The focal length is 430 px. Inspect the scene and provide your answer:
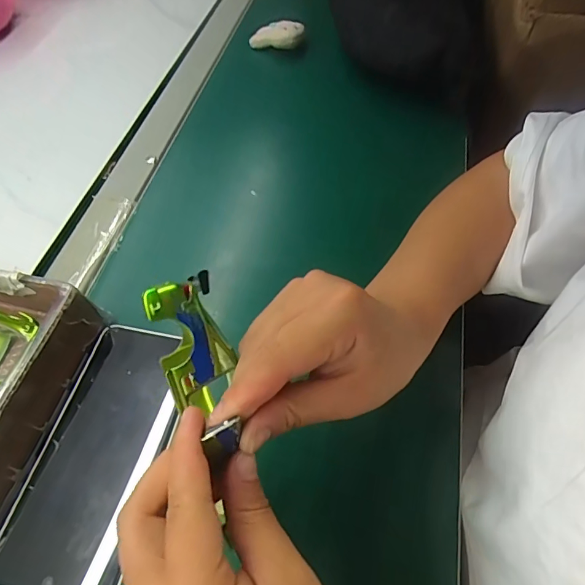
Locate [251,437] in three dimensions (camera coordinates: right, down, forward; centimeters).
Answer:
(-1.7, 6.1, 18.1)

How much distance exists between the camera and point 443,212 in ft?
0.97

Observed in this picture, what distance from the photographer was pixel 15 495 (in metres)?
0.26

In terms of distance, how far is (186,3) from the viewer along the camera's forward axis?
2.421 feet

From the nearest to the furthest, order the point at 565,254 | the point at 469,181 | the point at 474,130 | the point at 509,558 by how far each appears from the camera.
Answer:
1. the point at 509,558
2. the point at 565,254
3. the point at 469,181
4. the point at 474,130

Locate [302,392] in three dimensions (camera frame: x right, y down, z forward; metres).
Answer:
(0.004, 0.045, 0.191)

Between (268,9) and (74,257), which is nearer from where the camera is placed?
(74,257)

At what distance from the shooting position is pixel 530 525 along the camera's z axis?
0.20 metres

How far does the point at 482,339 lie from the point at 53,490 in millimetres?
410

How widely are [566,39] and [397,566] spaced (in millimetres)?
608

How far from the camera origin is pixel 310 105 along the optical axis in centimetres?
57.6

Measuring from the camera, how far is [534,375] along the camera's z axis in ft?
0.73

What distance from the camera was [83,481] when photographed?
0.26 m

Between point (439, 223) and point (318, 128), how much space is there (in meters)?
0.38

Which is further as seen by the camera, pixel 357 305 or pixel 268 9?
pixel 268 9

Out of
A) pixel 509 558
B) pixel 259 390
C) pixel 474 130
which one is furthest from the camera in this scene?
pixel 474 130

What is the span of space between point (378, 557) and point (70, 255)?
1.100 feet

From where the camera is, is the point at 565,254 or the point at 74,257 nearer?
the point at 565,254

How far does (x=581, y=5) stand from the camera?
58.2 cm

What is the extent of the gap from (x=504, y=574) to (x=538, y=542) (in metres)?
0.04

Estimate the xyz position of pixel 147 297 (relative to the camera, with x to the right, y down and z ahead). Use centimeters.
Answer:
(-6.5, 0.2, 19.3)

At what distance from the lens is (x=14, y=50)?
0.59m

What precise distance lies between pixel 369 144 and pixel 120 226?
15.10 inches
